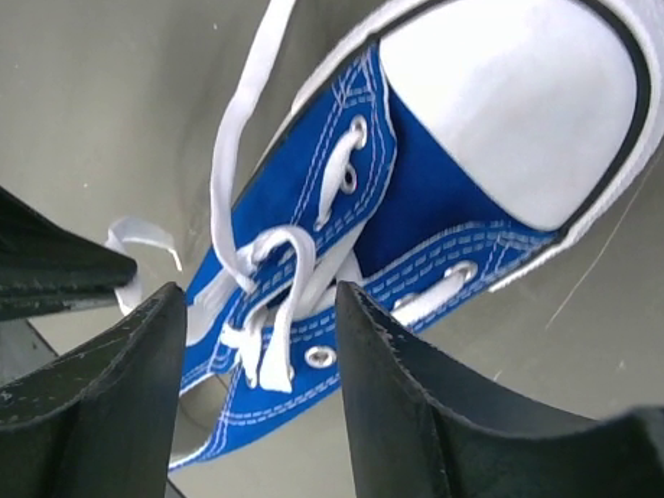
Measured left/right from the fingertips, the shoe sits 5.1 centimeters right.
